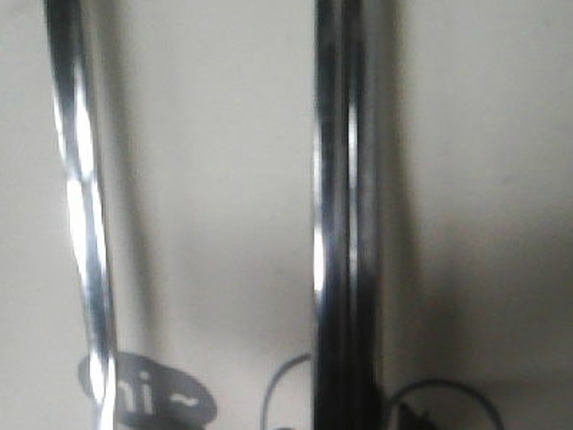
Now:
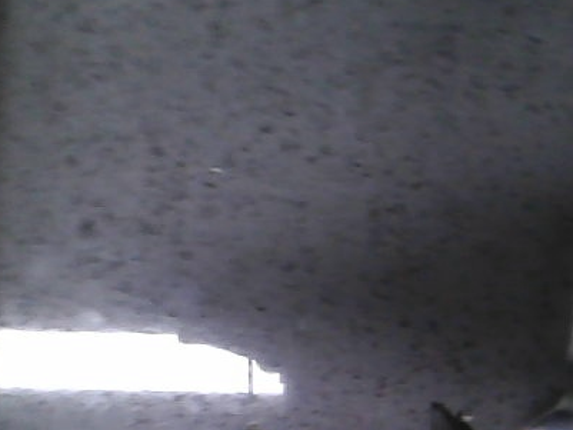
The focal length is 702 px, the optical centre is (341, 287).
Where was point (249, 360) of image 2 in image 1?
out of view
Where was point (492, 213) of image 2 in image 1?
out of view
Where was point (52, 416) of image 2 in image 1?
out of view
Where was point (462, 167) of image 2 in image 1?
out of view
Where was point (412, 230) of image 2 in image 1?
out of view
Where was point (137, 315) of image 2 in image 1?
out of view
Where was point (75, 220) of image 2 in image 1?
out of view
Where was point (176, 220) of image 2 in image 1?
out of view
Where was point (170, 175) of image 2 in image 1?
out of view
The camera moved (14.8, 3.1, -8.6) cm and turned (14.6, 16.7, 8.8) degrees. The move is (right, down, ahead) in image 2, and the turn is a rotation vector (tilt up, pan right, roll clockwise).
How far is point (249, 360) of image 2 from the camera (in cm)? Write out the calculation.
Match in image 1: out of view, so can't triangulate
Estimated depth ≈ 21.2 cm
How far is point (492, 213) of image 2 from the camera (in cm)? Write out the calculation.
Match in image 1: out of view, so can't triangulate
Estimated depth ≈ 21.0 cm
